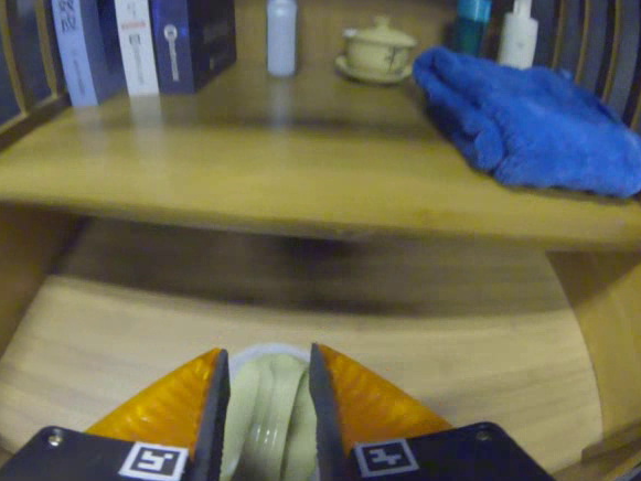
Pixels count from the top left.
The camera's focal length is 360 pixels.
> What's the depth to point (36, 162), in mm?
about 193 millimeters
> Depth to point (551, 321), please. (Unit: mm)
about 264 millimeters
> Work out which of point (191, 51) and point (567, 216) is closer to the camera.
point (567, 216)
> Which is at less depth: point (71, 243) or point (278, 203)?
point (278, 203)
